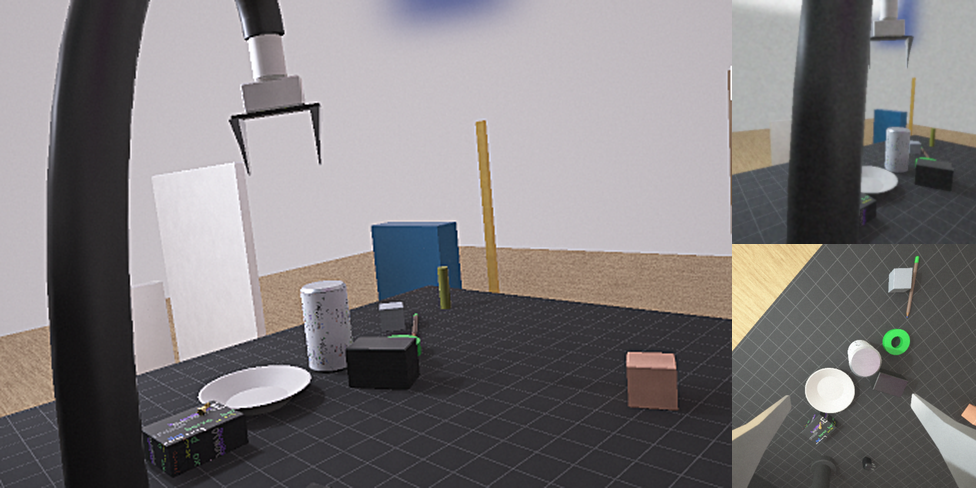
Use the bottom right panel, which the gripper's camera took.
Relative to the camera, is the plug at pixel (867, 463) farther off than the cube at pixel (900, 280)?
yes
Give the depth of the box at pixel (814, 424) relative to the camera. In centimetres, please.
approximately 42.1 centimetres
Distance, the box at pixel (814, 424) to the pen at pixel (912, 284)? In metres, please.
approximately 0.461 metres
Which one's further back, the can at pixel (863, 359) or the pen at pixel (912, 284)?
the pen
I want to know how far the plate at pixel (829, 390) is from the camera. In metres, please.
approximately 0.425 metres
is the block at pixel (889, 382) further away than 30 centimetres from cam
yes
